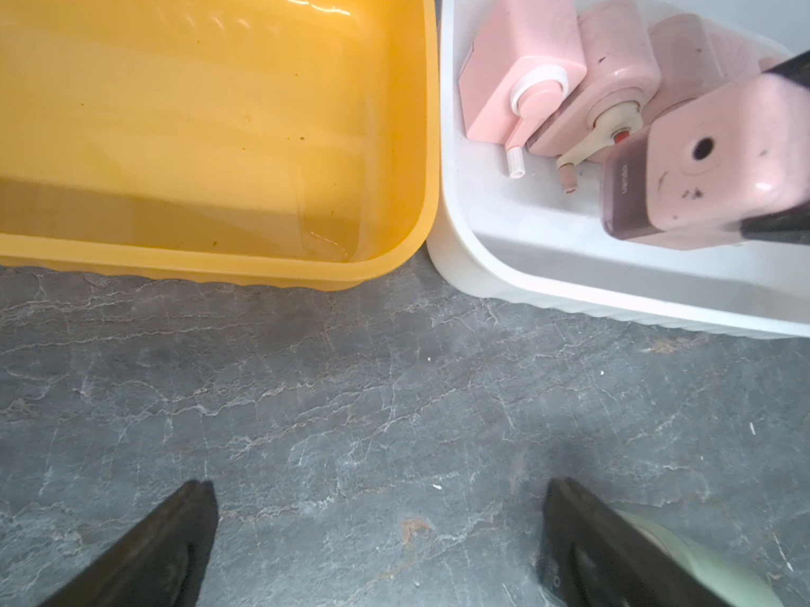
Looking at the picture, is the yellow box @ (156, 124) down or up from the white tray @ (521, 243)? Just say which. up
As the image shows it, is the yellow box @ (156, 124) left or right of the white tray @ (521, 243)? left
Is advancing the gripper 10 in enough to take its fingertips past the yellow box @ (156, 124)? Yes
Along the gripper's pointing axis, does a displacement of 4.3 in leave the fingertips short of the plane level with the white tray @ (521, 243)? Yes
